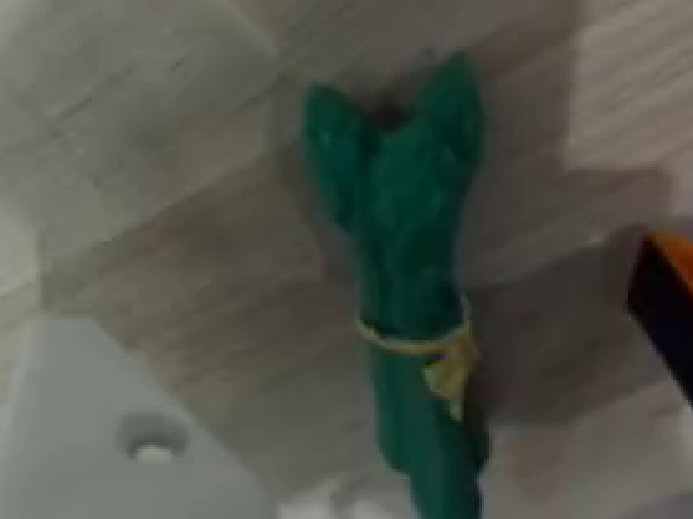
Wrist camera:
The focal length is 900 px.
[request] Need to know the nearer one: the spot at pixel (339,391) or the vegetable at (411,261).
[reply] The vegetable at (411,261).
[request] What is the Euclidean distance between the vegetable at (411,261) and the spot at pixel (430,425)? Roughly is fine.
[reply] 4 cm.
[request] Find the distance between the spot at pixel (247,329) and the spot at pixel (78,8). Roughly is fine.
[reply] 8 cm.
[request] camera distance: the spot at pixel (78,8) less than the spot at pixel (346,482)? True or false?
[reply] True.
